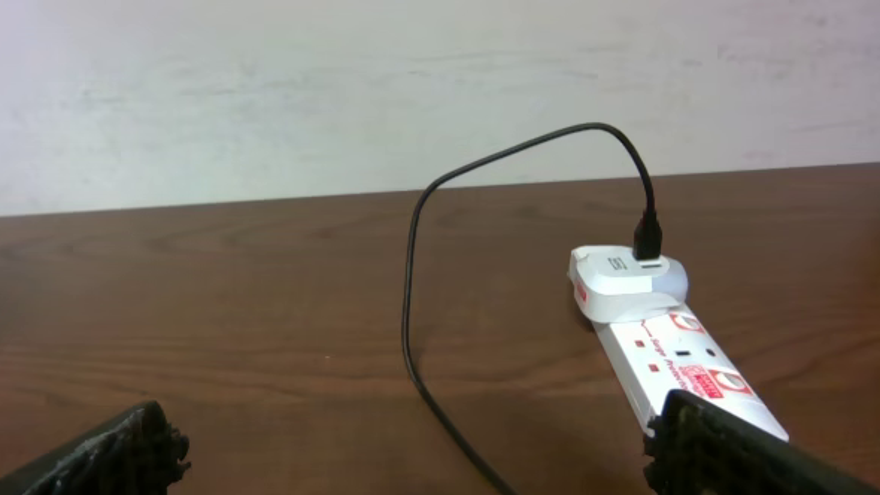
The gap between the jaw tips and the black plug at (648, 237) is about 28.9 cm.
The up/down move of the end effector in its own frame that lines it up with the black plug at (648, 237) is 4.7 cm down.
